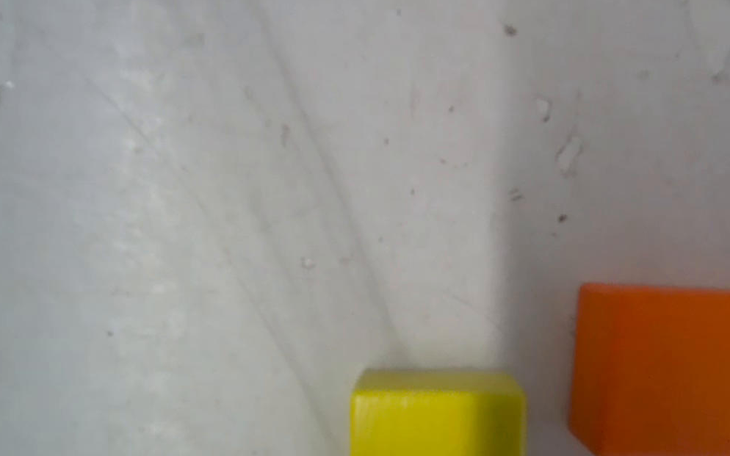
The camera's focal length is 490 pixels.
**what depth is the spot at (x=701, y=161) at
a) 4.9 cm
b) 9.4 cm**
b) 9.4 cm

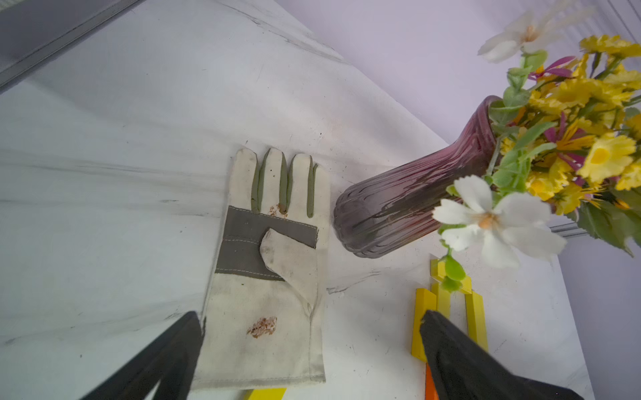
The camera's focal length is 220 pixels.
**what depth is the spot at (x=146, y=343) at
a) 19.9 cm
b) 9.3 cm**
a) 19.9 cm

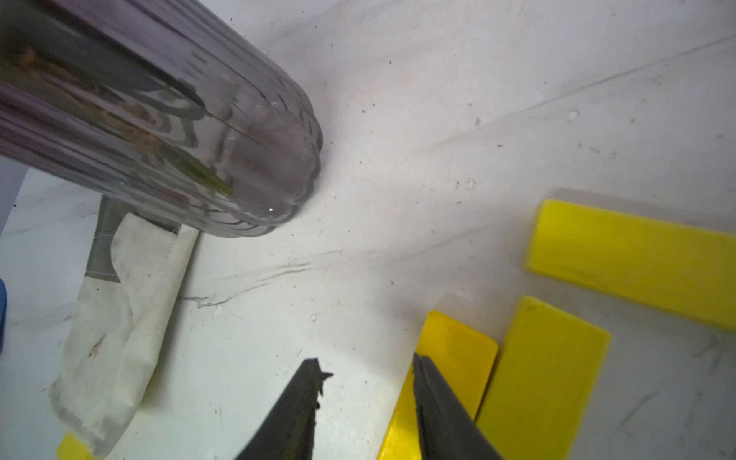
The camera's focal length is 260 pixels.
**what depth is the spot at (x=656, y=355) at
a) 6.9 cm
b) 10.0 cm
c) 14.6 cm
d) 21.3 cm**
b) 10.0 cm

